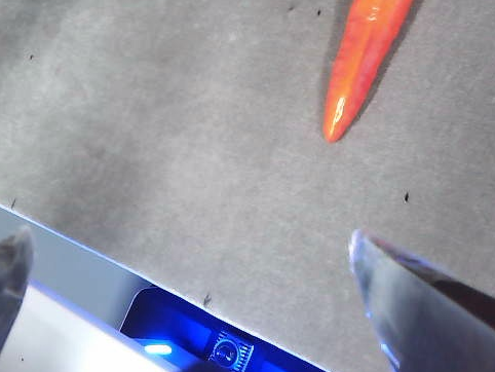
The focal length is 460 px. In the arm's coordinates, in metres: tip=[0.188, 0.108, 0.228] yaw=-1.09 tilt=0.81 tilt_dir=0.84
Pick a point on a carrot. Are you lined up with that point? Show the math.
Carrot: at (367, 43)
Going straight down, the gripper lands at: (301, 297)
Offset right in the picture: about 0.064 m
Offset up in the picture: about 0.168 m
Picture right, in the arm's axes = (cos(yaw), sin(yaw)) = (cos(-1.09), sin(-1.09)) = (0.462, -0.887)
Picture up, in the arm's axes = (-sin(yaw), cos(yaw)) = (0.887, 0.462)
Move = offset right * picture right + offset up * picture up = 0.064 * (0.462, -0.887) + 0.168 * (0.887, 0.462) = (0.179, 0.021) m
Target = tip + move = (0.188, 0.108) + (0.179, 0.021) = (0.367, 0.129) m
Distance to move = sqrt(0.179^2 + 0.021^2) = 0.180 m
Lined up (within 0.02 m)? 0.180 >= 0.02, so no
